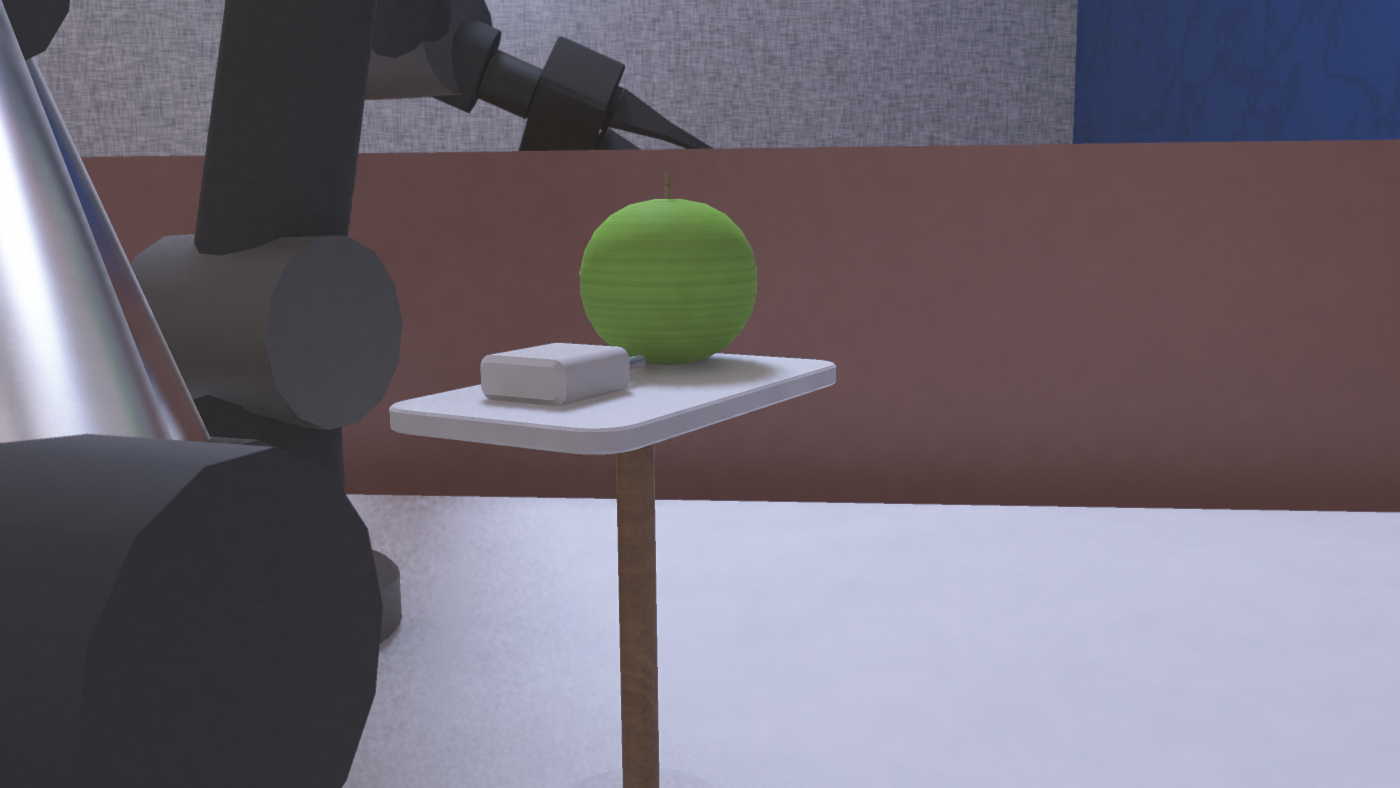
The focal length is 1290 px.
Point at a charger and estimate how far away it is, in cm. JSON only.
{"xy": [556, 373], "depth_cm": 42.0}
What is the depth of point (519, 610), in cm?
75.7
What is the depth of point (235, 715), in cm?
21.7
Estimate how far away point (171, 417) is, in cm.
49.2
